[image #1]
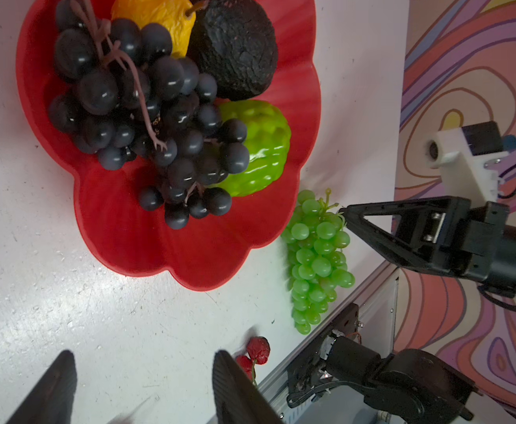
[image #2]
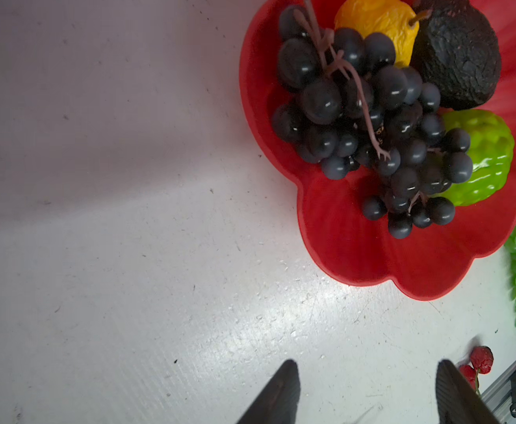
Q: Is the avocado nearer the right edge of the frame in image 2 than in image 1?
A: yes
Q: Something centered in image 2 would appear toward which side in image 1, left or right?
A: left
